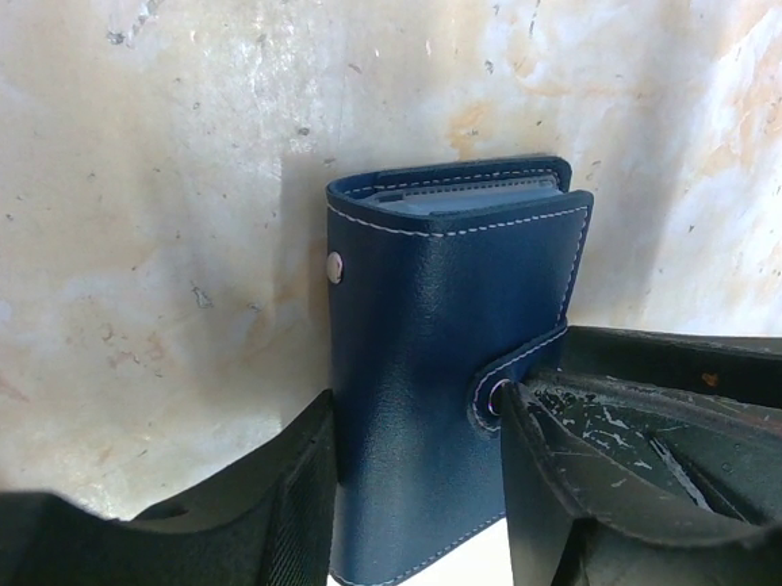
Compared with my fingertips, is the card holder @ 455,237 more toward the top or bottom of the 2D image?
The card holder @ 455,237 is closer to the top edge than the fingertips.
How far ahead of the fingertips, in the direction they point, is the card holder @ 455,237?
About 0.009 m along the axis.
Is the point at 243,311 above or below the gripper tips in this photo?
In the photo, the point at 243,311 is above the gripper tips.
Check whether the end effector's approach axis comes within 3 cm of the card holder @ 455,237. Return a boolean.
False
